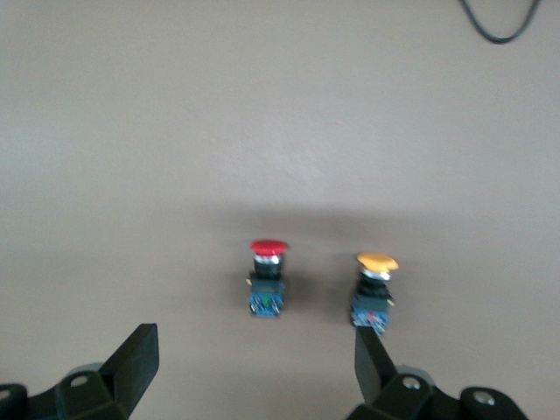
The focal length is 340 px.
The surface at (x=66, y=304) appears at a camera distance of 0.410 m.
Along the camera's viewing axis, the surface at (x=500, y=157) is 0.352 m out.
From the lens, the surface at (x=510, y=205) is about 0.355 m away.
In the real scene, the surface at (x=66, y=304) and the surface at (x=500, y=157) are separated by 0.524 m, point to point.
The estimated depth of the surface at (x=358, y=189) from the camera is 0.368 m.
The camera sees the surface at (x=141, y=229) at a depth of 0.393 m.
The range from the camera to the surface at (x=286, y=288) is 0.385 m.
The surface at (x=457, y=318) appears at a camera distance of 0.371 m.
